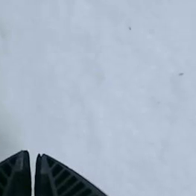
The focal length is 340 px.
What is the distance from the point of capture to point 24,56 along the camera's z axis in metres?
0.132

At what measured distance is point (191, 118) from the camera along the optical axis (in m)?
0.152

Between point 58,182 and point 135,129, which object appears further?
point 135,129

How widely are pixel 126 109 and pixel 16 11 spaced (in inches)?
2.35

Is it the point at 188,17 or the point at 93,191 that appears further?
the point at 188,17

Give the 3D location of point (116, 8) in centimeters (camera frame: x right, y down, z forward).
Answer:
(0.7, -3.6, 14.3)

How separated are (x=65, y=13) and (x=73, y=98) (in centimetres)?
3.4

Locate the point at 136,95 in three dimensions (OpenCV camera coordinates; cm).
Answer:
(1.6, -0.1, 14.5)

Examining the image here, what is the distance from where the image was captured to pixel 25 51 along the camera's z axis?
0.434 ft

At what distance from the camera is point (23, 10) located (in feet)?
0.433

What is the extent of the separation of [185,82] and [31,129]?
6.9cm

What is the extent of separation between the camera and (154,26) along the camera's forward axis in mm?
147

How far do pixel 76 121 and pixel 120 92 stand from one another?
2.2cm

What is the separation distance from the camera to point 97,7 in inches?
5.52

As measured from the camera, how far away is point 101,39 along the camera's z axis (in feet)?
0.462

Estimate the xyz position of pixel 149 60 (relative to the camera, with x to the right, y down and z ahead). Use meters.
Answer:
(0.021, -0.016, 0.147)

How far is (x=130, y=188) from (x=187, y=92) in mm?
48

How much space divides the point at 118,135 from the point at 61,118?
0.026 meters

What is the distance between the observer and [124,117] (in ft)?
0.472

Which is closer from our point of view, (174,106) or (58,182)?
(58,182)

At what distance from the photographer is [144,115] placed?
0.146 m
